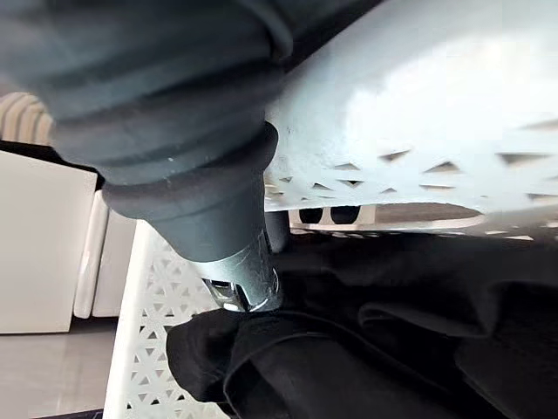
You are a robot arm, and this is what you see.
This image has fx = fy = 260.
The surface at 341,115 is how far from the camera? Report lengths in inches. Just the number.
2.6
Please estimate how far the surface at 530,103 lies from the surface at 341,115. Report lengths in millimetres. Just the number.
37
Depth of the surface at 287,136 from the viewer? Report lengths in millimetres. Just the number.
75
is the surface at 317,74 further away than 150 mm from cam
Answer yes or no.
no
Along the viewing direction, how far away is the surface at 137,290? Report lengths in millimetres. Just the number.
159
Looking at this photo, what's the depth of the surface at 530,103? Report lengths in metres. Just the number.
0.050
